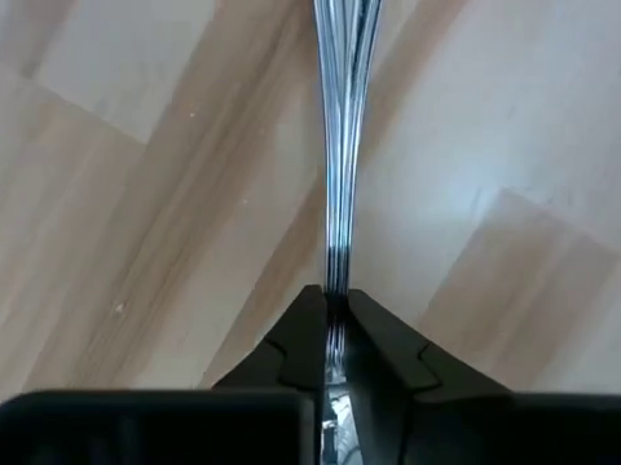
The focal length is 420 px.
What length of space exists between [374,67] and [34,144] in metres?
0.090

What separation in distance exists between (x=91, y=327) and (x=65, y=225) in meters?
0.029

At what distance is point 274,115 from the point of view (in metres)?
0.107

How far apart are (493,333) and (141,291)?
9.6cm

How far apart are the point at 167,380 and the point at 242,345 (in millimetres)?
24

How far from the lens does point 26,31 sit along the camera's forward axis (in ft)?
0.340

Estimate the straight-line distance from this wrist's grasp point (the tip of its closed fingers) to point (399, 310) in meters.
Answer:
0.017

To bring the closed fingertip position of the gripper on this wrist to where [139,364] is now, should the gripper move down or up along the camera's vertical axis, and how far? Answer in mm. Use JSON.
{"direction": "down", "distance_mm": 18}

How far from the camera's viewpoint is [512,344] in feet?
0.375

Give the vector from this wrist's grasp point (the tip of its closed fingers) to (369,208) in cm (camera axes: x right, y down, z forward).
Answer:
(0.8, -2.5, 0.0)

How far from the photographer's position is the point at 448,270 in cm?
11.2

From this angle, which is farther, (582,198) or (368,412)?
(582,198)

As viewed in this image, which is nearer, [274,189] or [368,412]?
[368,412]

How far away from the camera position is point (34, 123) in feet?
0.349

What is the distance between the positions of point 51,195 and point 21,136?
1.7 cm

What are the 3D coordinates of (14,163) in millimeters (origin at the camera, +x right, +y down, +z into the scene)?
(-78, -18, 108)

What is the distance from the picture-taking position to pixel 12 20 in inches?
4.07

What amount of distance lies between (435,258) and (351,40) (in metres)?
0.058

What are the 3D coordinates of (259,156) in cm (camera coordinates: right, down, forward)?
(-1.3, -1.9, 10.8)

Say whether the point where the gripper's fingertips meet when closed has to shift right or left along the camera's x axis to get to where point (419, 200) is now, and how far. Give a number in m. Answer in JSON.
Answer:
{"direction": "right", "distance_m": 0.021}

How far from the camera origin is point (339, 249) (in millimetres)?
105

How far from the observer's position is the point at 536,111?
107mm

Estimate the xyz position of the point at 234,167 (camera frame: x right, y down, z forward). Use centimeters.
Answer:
(-2.0, -1.7, 10.8)

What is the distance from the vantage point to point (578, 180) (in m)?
0.109
